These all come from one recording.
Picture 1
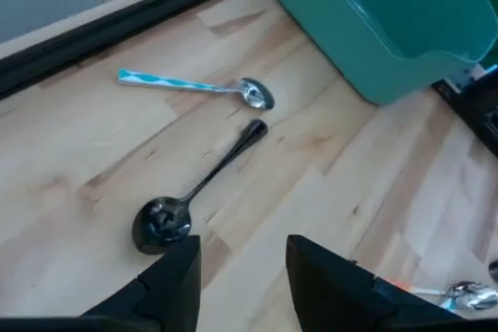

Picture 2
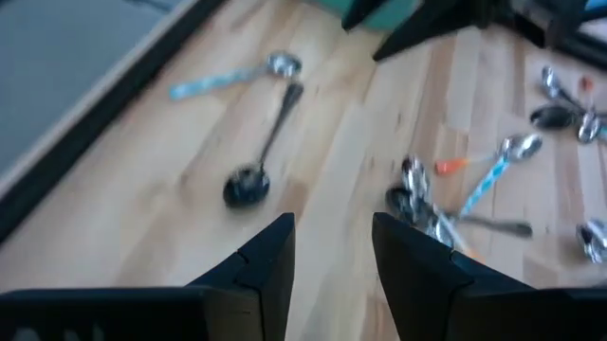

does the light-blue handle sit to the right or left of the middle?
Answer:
Right
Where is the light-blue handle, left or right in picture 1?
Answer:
Left
